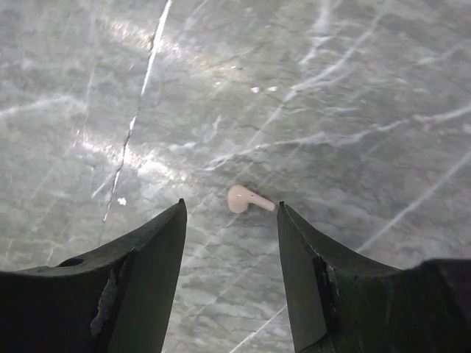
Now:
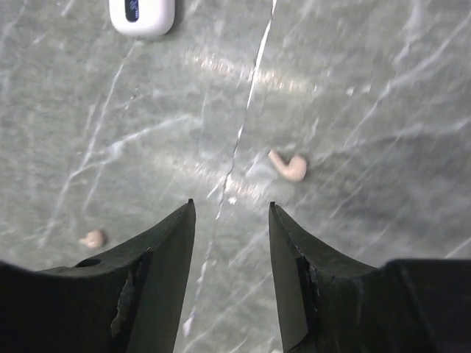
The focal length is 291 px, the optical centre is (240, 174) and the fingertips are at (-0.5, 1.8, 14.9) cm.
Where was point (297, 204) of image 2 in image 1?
[194, 209]
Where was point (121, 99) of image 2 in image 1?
out of view
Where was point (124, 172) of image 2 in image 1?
out of view
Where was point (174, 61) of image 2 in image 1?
[52, 26]
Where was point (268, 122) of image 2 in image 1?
[166, 114]
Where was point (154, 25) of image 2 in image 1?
out of view
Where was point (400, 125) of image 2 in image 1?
[303, 131]
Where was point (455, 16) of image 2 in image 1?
[360, 24]
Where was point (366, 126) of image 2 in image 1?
[270, 130]
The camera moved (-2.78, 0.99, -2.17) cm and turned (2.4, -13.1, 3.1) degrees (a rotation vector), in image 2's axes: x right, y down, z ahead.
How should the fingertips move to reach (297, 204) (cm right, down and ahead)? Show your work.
Match in image 1: (194, 209)
Lens distortion: small
Corrected for the turn = (194, 209) rotated by (-2.4, 13.1, -3.1) degrees = (263, 222)
Disparity in x = 263 − 297 = -34 px
Pixels from centre = 263 − 240 = 23 px
Depth = (focal length × move right − pixels from centre × move ahead) ÷ disparity = (291 × (-2.78) − 23 × (-2.17)) ÷ (-34) = (-808.98 − (-49.91)) ÷ (-34) = -759.07 ÷ (-34) = 22.3 cm
Right of the camera = (x − centre x) × depth ÷ focal length = (297 − 240) × 22.3 ÷ 291 = 4.4 cm
Down from the camera = (y − centre y) × depth ÷ focal length = (204 − 174) × 22.3 ÷ 291 = 2.3 cm
From the fingertips = (right, down, depth) − fingertips = (4.4, 2.3, 22.3) − (-0.5, 1.8, 14.9) = (4.9, 0.5, 7.4) cm
Between the fingers? no
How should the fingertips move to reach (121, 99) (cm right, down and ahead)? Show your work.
Match in image 1: out of view, so can't triangulate
Depth by eye ≈ 25.8 cm
Right of the camera ≈ -10.7 cm
Down from the camera ≈ -6.7 cm
From the fingertips = (right, down, depth) − fingertips = (-10.7, -6.7, 25.8) − (-0.5, 1.8, 14.9) = (-10.2, -8.5, 10.9) cm
Between the fingers? no
